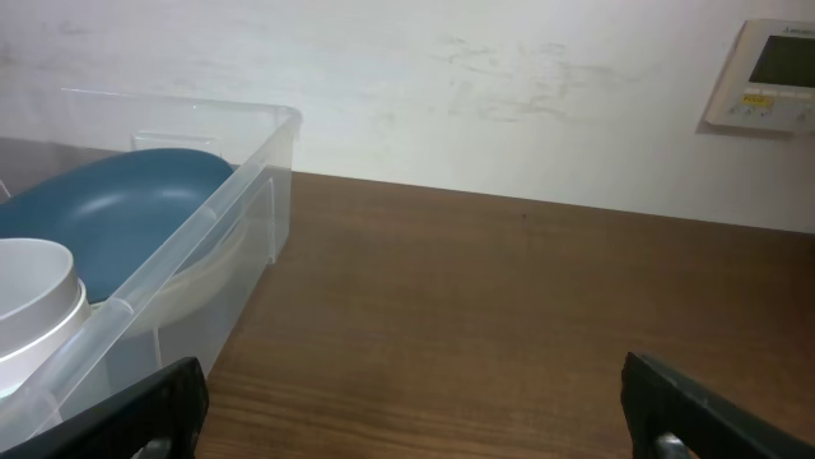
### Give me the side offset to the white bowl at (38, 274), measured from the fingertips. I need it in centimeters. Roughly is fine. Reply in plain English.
Laterally, the white bowl at (38, 274) lies away from the gripper tips by 17 centimeters to the left.

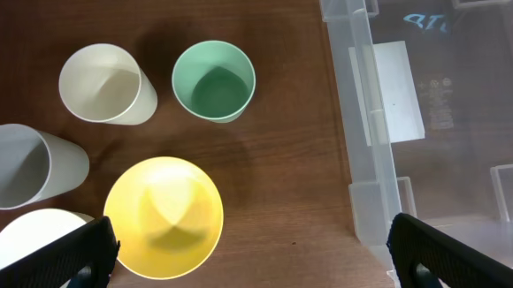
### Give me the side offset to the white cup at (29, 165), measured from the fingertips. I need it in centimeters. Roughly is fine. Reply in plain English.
Laterally, the white cup at (29, 165) lies away from the gripper tips by 25 centimeters to the left.

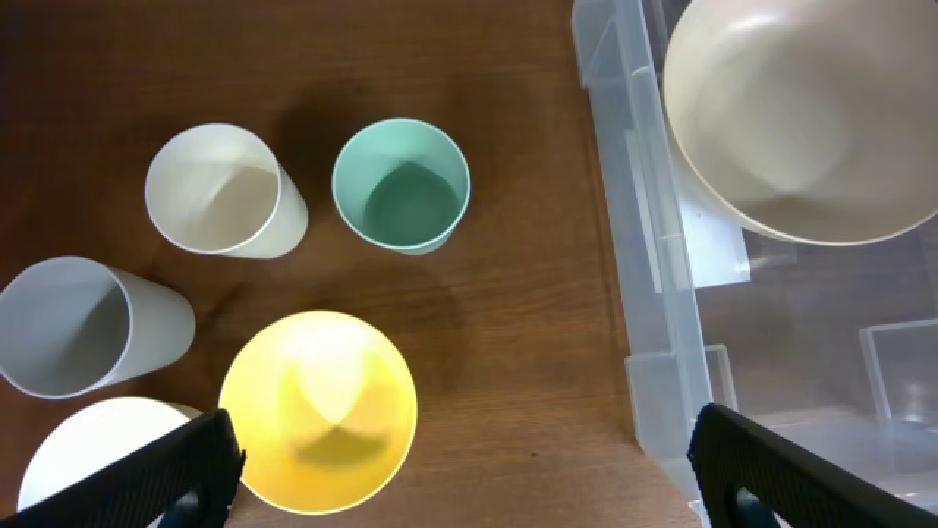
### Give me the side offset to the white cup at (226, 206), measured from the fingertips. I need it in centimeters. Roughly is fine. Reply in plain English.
Laterally, the white cup at (226, 206) lies away from the gripper tips by 17 centimeters to the left.

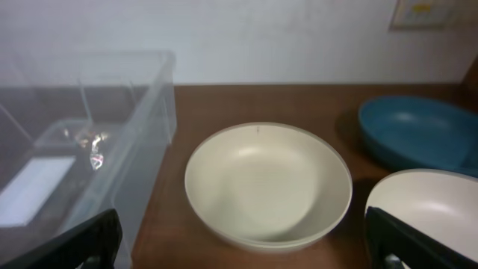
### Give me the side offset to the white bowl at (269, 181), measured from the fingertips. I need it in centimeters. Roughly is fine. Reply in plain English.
Laterally, the white bowl at (269, 181) lies away from the gripper tips by 5 centimeters to the right.

